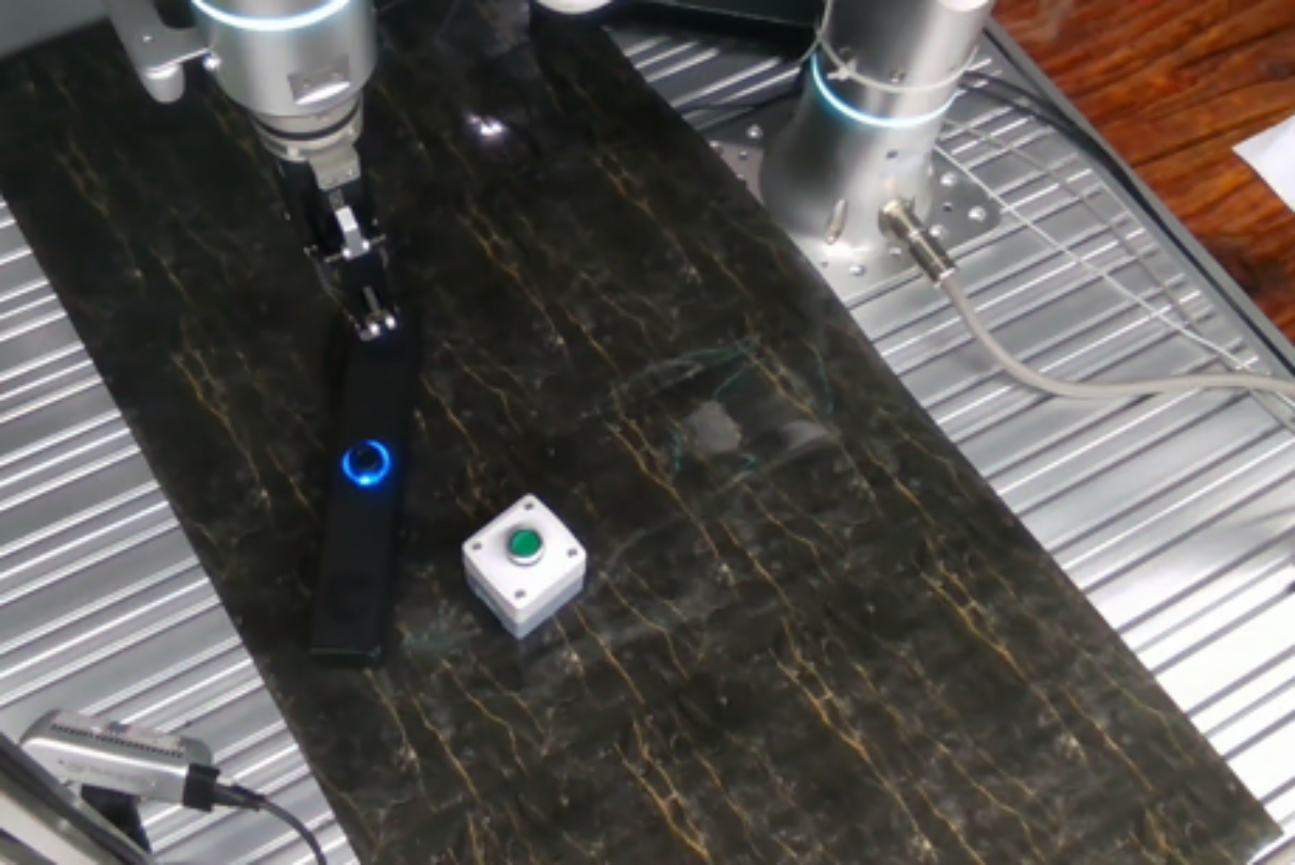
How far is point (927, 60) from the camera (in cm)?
101.6
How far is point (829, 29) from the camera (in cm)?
105.4
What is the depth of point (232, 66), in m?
0.717
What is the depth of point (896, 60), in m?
1.018
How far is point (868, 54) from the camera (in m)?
1.026
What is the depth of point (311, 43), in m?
0.702
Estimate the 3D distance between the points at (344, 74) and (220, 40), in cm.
7.0
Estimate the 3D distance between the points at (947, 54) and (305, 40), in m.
0.552
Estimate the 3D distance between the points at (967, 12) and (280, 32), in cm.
55.5
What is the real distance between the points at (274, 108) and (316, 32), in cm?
5.9
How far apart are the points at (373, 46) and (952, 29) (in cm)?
48.3
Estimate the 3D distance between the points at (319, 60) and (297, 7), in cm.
4.3
